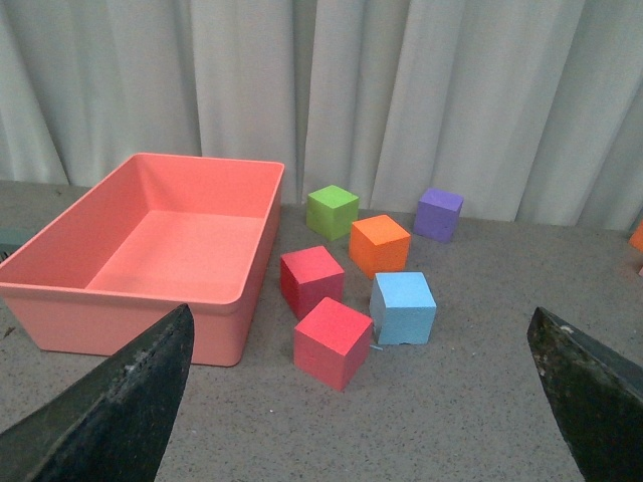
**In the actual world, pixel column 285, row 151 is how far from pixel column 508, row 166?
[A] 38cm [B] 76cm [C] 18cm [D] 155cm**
[A]

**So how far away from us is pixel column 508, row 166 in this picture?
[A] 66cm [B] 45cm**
[A]

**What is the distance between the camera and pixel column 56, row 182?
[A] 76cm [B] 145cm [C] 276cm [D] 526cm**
[A]

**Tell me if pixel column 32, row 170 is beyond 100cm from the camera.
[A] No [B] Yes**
[A]

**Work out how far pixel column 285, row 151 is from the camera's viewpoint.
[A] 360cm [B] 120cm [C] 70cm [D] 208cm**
[C]

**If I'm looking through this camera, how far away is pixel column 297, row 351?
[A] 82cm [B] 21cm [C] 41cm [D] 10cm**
[C]

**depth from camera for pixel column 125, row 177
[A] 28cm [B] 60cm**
[B]

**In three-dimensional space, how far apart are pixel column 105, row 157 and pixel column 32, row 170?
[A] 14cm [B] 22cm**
[A]

